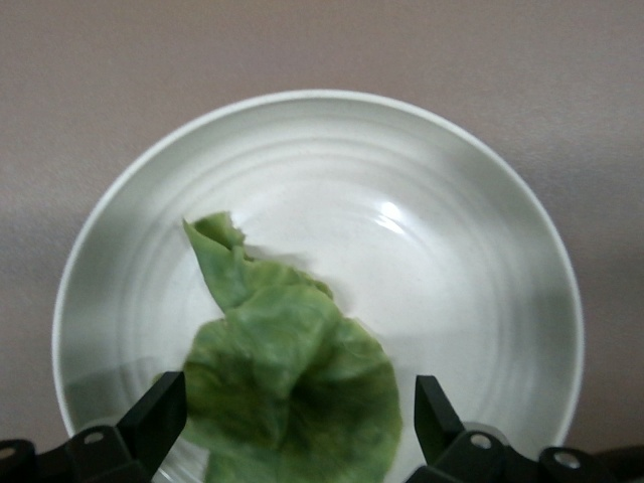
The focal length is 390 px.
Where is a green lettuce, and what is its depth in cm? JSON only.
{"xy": [292, 387], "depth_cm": 14.8}
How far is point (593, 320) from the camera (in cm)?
17.4
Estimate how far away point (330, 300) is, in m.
0.158
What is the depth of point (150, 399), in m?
0.127
